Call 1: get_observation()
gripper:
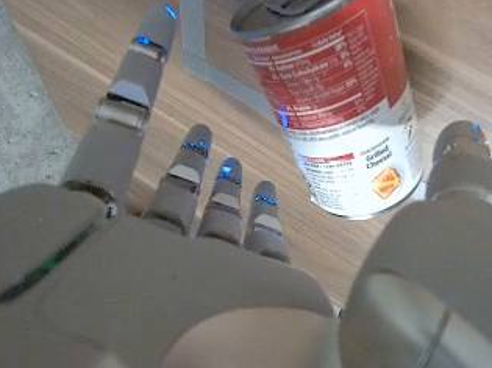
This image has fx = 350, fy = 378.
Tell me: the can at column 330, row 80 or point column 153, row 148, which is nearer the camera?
The can at column 330, row 80.
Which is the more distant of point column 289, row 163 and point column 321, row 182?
Point column 289, row 163.
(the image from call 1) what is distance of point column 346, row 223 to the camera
30.1 cm.
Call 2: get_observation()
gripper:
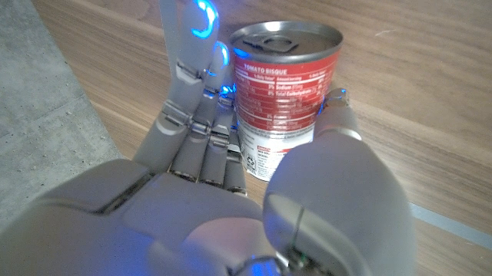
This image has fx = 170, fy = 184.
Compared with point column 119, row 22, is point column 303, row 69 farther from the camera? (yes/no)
No.
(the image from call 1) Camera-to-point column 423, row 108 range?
18.2 cm.
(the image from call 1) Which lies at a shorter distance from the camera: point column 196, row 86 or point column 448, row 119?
Point column 448, row 119.
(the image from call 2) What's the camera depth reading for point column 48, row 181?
32.6 cm.
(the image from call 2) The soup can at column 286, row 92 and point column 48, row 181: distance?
46.6 cm.
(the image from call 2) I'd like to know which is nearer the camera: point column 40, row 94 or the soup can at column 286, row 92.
The soup can at column 286, row 92.
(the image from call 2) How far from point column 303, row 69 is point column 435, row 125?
12.7 cm.
